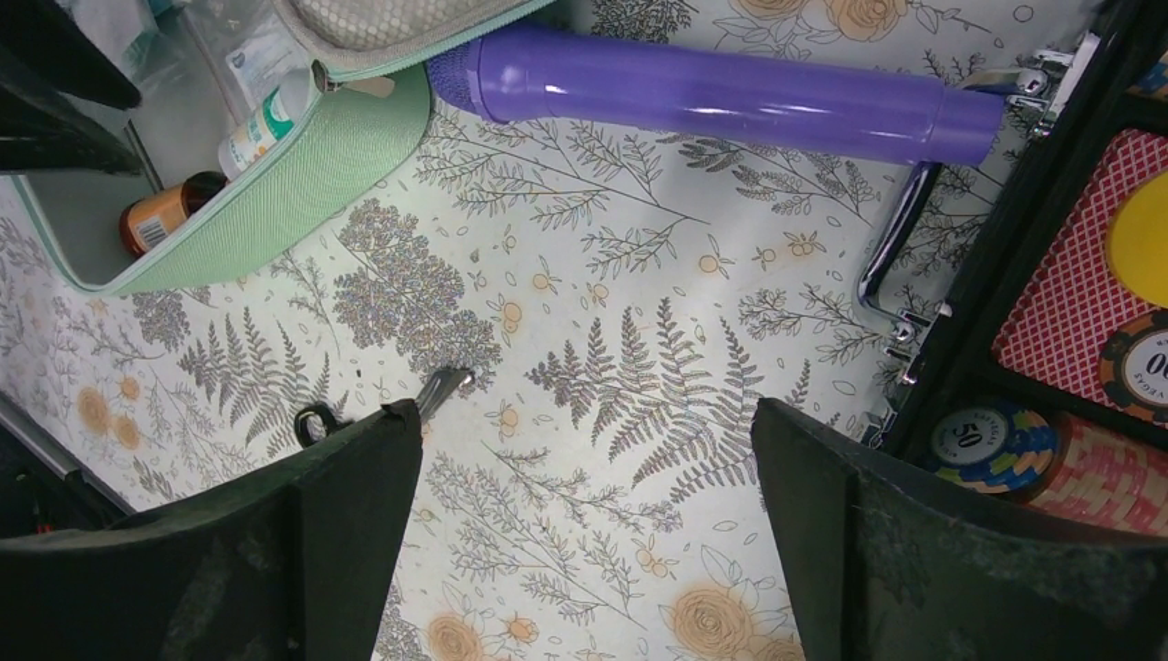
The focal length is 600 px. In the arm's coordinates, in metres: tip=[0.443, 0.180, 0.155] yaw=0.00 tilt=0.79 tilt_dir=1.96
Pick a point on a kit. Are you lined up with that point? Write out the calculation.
Kit: pixel (296, 186)
Going straight down, the gripper lands at: (702, 328)
Gap right in the image ~ -0.197 m
Gap up in the image ~ 0.070 m
Image right, in the arm's axes = (cos(yaw), sin(yaw)) = (cos(0.00), sin(0.00)) = (1.000, 0.000)
Image up, in the arm's axes = (-sin(yaw), cos(yaw)) = (0.000, 1.000)
Move = gap right * image right + gap up * image up = -0.197 * (1.000, 0.000) + 0.070 * (0.000, 1.000) = (-0.197, 0.070) m
New position = tip + move = (0.443, 0.180) + (-0.197, 0.070) = (0.246, 0.250) m
Length of the move = sqrt((-0.197)**2 + 0.070**2) = 0.209 m
Lined up (within 0.02 m)? 0.209 >= 0.02, so no
